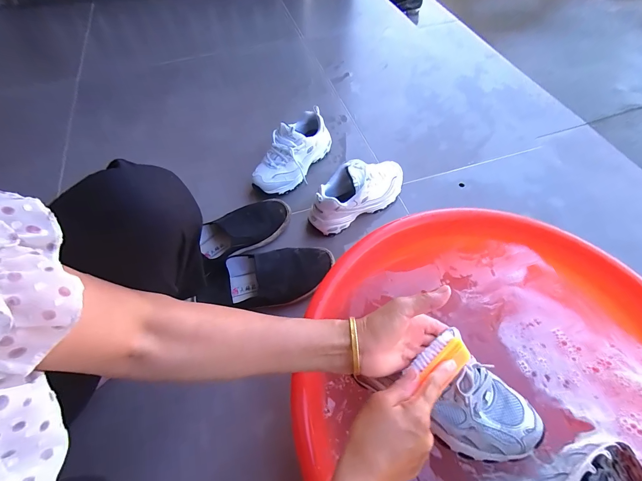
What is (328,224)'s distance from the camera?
65.5 cm

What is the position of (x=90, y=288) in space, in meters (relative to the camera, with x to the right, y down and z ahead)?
(-0.186, 0.038, 0.248)

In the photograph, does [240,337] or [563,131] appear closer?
[240,337]

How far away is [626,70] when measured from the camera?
1681mm

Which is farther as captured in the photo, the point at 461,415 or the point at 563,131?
the point at 563,131

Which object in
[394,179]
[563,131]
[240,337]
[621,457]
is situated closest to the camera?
[240,337]

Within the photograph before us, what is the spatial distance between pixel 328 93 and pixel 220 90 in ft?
1.349

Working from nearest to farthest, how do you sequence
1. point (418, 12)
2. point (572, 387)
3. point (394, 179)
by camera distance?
1. point (572, 387)
2. point (394, 179)
3. point (418, 12)

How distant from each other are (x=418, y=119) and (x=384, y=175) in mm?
319

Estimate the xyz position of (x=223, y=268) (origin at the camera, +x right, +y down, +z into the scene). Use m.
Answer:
(-0.192, 0.056, 0.611)

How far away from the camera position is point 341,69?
3.472 ft

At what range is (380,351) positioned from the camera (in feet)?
1.049

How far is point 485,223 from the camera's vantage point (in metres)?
0.499

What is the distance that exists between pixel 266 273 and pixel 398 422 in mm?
357

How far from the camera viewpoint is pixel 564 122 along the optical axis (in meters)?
1.056

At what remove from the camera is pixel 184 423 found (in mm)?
500

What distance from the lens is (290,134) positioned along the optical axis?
27.82 inches

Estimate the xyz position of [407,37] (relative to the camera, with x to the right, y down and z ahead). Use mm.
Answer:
(333, -782, 1187)

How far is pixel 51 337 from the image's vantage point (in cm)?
19.2

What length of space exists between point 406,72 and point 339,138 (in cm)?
39.7

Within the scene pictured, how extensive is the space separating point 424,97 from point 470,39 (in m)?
0.521

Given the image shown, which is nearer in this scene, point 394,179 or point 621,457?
point 621,457

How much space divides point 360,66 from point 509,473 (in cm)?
113.3
